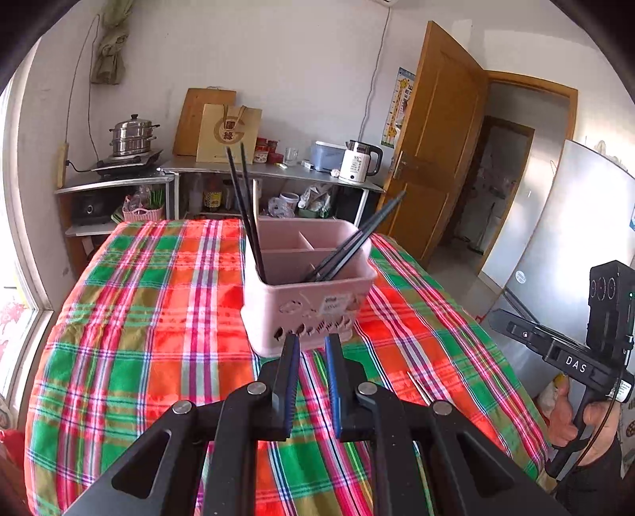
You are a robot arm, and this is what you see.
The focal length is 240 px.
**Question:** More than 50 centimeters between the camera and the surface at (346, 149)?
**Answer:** Yes

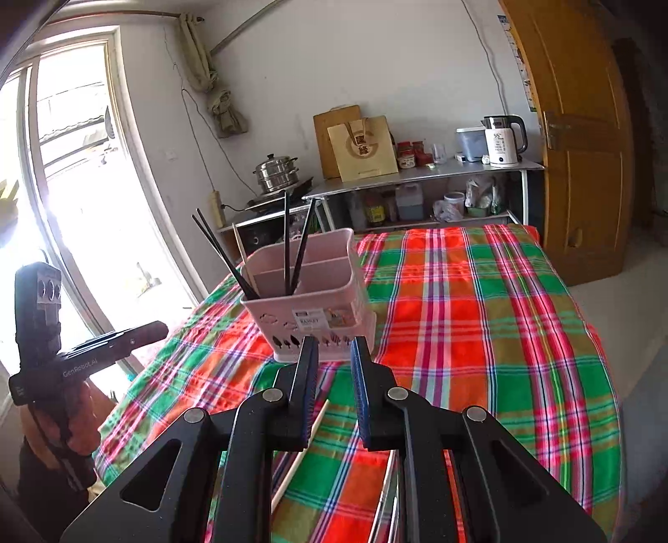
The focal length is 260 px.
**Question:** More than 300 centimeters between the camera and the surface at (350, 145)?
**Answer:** No

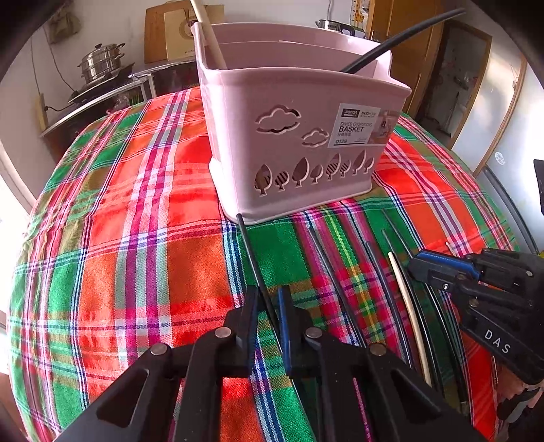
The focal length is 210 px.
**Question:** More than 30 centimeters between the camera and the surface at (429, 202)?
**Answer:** No

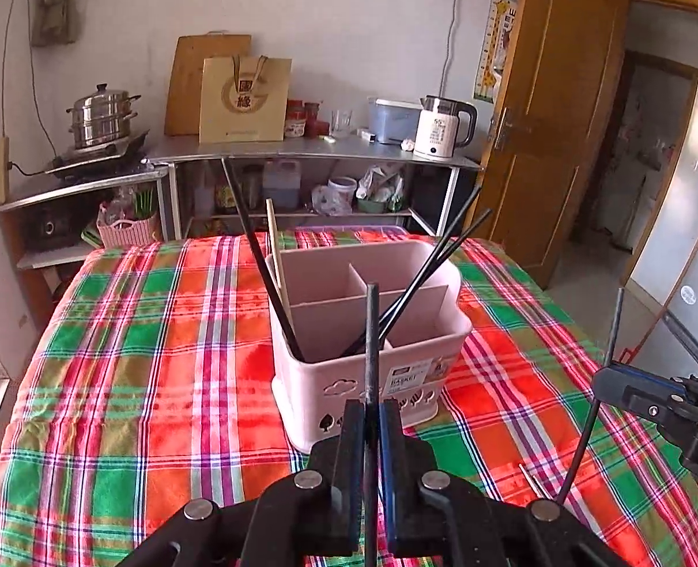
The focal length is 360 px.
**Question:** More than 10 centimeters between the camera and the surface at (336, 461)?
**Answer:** No

